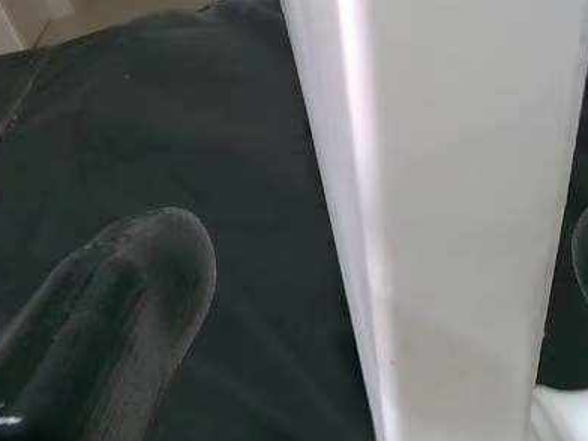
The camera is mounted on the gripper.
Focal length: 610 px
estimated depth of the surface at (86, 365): 2.6 in
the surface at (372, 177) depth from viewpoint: 3.6 in
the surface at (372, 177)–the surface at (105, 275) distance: 1.6 in
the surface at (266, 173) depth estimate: 14.4 in
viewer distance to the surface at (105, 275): 2.9 in
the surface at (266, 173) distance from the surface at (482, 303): 10.4 in
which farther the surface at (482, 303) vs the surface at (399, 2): The surface at (482, 303)
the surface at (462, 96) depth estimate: 3.3 in
